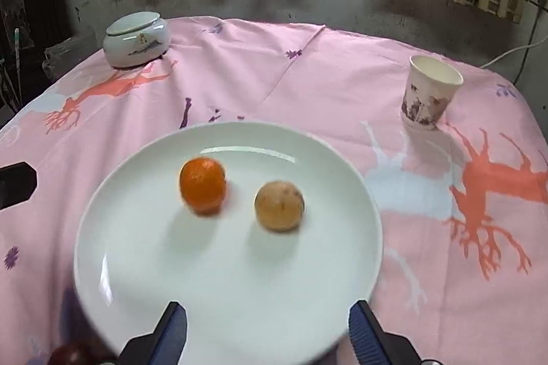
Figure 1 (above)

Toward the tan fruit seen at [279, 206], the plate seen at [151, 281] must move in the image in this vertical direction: up.
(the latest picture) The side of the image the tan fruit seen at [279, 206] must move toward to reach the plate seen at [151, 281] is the left.
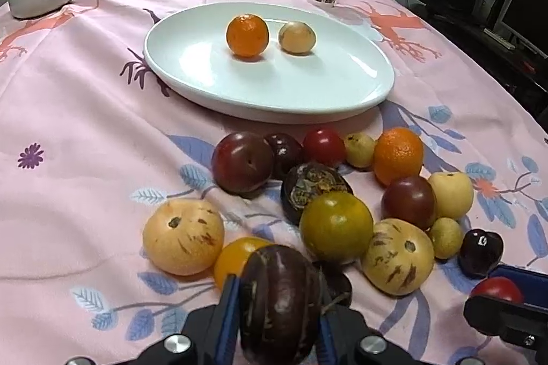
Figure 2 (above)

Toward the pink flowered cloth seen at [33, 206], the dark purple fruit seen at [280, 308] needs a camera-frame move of 6.6in left, 1.0in up and 3.6in forward.
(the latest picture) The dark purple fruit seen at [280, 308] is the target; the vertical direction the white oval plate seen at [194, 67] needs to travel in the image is down.
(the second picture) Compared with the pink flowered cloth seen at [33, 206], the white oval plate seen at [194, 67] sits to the right in the photo.
